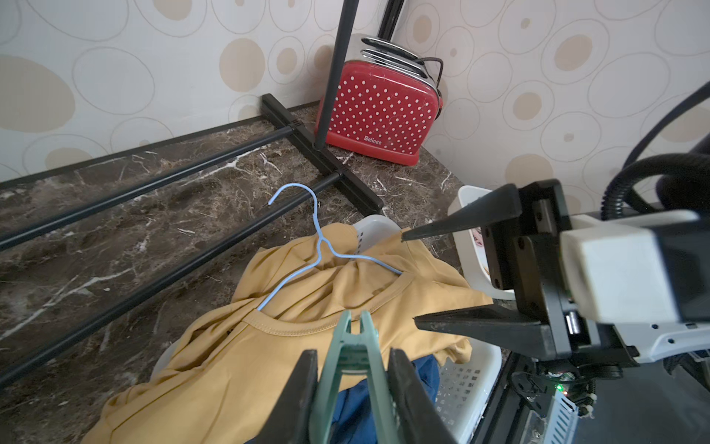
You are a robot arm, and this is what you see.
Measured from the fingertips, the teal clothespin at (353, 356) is 2 millimeters away.
